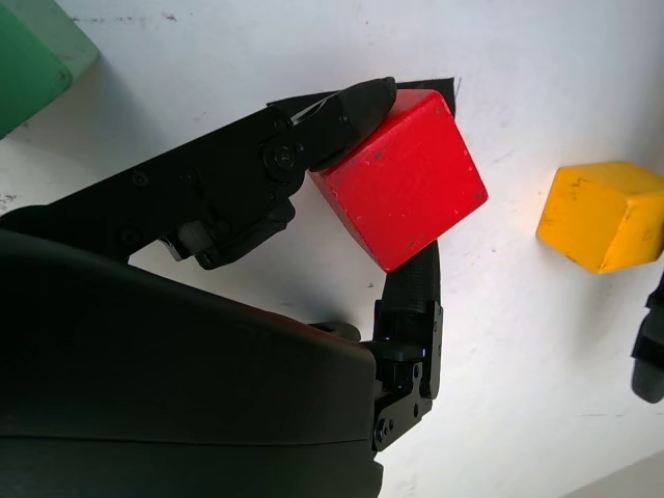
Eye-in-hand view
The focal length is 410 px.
(1) What margin of depth does point (x=610, y=100) have over point (x=244, y=64)? Answer in a sentence.
Solution: Depth-wise, point (x=610, y=100) exceeds point (x=244, y=64) by 3 inches.
(2) Straight-line distance, point (x=244, y=64) to point (x=72, y=185)? Answer in a sentence.
Solution: The vector from point (x=244, y=64) to point (x=72, y=185) has a length of 3 inches.
(3) Which of point (x=482, y=314) and point (x=508, y=204) is the camera farther from? Answer in a sentence.
Solution: For point (x=482, y=314) versus point (x=508, y=204), the deeper object is point (x=482, y=314).
(4) Which is closer to where the photo was taken from, point (x=482, y=228) or point (x=569, y=275)? Answer in a sentence.
Solution: Depth-wise, of point (x=482, y=228) and point (x=569, y=275), the nearer is point (x=482, y=228).
(5) How far is point (x=72, y=185) from where the picture was taken? Answer in a sentence.
Solution: The image puts point (x=72, y=185) at a depth of 6 inches.
